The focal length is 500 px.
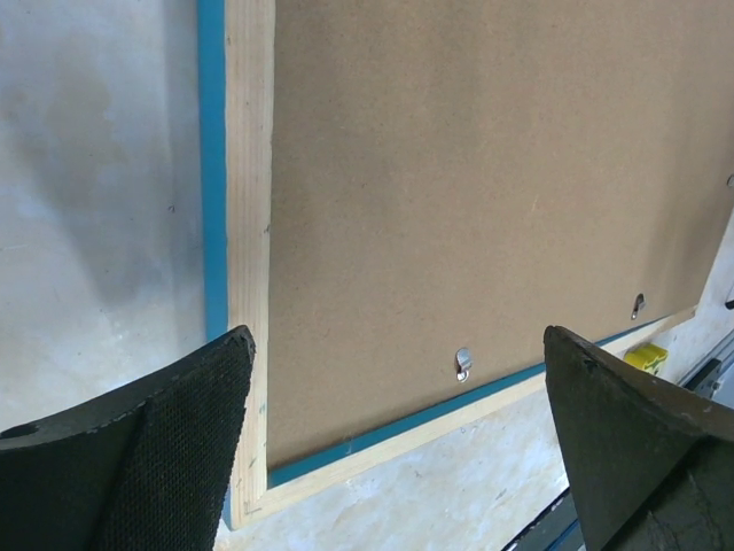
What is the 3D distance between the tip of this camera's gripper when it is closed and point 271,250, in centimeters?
5.5

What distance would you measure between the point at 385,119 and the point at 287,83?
4.0 cm

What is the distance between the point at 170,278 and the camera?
166 millimetres

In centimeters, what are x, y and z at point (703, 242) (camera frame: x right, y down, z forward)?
(28.2, -2.7, 39.5)

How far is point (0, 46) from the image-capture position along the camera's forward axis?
0.122 metres

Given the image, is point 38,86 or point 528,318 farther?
point 528,318

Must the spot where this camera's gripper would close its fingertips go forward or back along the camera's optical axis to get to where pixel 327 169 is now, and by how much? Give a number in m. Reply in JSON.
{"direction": "forward", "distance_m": 0.028}

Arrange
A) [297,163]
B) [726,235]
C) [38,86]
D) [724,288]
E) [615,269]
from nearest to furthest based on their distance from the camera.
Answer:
[38,86] < [297,163] < [615,269] < [726,235] < [724,288]

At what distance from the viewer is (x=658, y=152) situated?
29.9cm

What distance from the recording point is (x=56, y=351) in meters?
0.154

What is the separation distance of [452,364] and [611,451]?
15.9cm

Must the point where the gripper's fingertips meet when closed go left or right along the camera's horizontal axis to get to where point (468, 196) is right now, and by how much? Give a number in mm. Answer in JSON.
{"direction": "right", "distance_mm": 35}

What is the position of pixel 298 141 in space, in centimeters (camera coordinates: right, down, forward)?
(-2.3, -4.5, 16.8)

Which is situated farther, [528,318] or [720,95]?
[720,95]

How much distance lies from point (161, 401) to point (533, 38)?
20.1 centimetres

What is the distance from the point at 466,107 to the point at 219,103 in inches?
4.03

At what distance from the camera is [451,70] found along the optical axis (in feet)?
0.620

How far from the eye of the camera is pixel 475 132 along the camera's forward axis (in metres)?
0.206

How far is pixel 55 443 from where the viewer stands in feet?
0.221

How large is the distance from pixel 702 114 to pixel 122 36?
34.7cm

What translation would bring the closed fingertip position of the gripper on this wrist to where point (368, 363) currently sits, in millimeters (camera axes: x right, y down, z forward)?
(-9, 20, 75)

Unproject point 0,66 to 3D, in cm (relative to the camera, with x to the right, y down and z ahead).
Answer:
(-8.7, -5.0, 12.3)

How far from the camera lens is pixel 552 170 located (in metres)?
0.243

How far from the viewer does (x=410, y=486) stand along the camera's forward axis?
0.294m

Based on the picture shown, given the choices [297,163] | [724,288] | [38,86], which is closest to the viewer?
[38,86]

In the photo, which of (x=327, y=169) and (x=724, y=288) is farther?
(x=724, y=288)
